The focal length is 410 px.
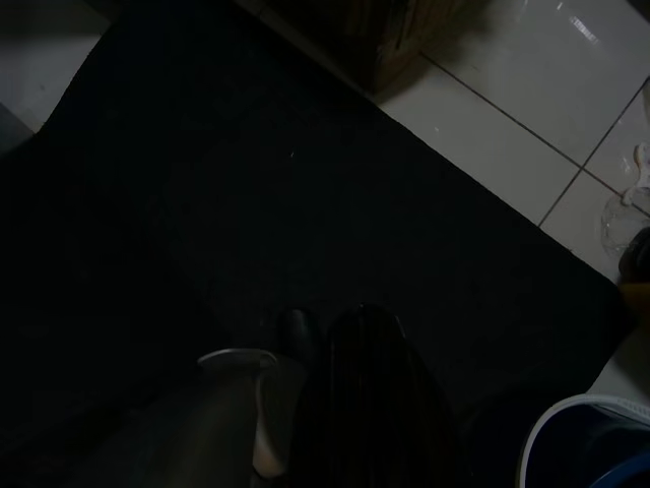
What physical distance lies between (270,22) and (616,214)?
2.068ft

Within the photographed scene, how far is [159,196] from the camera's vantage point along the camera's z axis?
2.141 feet

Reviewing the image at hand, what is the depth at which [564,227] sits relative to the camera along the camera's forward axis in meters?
0.644

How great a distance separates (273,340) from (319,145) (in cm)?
31.1

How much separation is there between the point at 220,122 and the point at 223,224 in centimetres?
16.4

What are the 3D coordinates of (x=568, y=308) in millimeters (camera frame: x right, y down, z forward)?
(376, 107, 635)

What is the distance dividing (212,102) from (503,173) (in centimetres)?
47.8

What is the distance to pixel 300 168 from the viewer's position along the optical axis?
651mm

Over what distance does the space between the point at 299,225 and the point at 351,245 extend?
0.290 feet

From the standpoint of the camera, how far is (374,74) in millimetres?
585

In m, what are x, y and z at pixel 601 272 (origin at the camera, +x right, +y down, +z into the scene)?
(0.430, 0.052, 0.638)

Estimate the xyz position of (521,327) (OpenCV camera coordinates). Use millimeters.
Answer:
(303, 137, 634)

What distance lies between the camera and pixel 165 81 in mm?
671

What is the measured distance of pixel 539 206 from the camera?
647 mm

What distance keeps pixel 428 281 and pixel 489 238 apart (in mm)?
117

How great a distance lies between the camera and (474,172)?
2.135ft

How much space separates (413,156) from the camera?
652 mm

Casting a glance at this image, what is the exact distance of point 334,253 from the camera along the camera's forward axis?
0.641 m
